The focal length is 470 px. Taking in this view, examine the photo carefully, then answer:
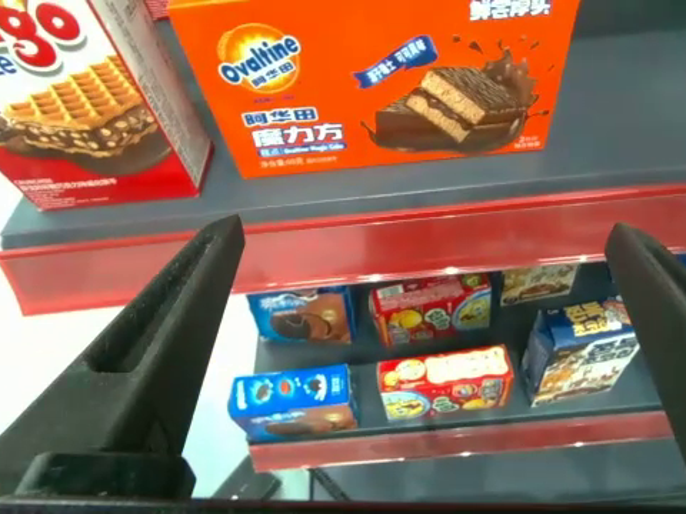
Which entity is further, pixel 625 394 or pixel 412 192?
pixel 625 394

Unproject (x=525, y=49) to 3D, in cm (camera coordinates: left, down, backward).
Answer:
(-8.3, -9.5, -21.0)

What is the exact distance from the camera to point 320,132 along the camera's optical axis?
0.819ft

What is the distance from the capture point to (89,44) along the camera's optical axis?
0.205 metres

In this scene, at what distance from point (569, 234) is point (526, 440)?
40.2cm

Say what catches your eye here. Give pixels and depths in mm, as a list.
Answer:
- orange chocolate-wafer box [373, 79]: 225 mm
- waffle box [66, 93]: 221 mm

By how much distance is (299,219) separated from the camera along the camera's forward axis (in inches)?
10.39

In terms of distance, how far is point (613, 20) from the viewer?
13.90 inches

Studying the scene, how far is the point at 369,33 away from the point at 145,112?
0.110 metres

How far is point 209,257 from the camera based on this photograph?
108 millimetres

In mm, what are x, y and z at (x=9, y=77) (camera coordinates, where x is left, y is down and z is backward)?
(141, -76, -215)

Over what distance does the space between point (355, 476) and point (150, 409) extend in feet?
2.896

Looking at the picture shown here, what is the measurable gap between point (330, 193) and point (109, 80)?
113mm

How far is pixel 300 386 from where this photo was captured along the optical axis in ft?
1.782

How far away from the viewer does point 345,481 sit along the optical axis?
2.866ft

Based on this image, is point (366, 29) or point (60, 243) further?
point (60, 243)

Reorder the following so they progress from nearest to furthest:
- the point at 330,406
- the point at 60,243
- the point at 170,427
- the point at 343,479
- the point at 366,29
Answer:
the point at 170,427, the point at 366,29, the point at 60,243, the point at 330,406, the point at 343,479

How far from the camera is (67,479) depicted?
2.62 inches
